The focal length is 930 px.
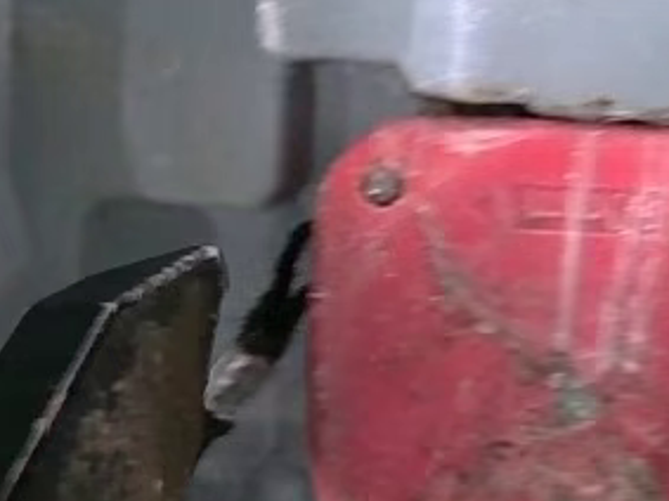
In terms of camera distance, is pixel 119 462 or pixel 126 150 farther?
pixel 126 150

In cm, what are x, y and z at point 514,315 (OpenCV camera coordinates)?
(1.8, 0.6, 9.0)

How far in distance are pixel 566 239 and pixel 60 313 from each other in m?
0.047

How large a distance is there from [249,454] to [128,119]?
0.140ft

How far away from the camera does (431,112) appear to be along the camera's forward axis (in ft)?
0.342

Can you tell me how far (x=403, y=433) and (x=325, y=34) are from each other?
0.142ft

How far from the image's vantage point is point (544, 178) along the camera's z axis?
90 mm

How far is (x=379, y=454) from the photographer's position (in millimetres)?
92

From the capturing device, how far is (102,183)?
0.108m

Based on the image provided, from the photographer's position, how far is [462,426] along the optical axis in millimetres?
91

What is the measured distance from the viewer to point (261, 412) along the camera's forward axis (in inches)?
4.56

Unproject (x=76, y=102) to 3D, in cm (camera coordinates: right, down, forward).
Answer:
(-2.8, -1.6, 10.5)

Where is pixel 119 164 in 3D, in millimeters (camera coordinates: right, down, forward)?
(-24, -10, 107)

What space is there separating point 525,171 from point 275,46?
0.103 feet

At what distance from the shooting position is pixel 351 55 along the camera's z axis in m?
0.102

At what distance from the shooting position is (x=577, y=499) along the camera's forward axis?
0.296 feet

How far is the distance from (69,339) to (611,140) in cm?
5.3

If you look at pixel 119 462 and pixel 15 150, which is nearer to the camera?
pixel 119 462

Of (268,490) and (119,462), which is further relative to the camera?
(268,490)

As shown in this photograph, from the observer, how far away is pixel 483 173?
9.1cm
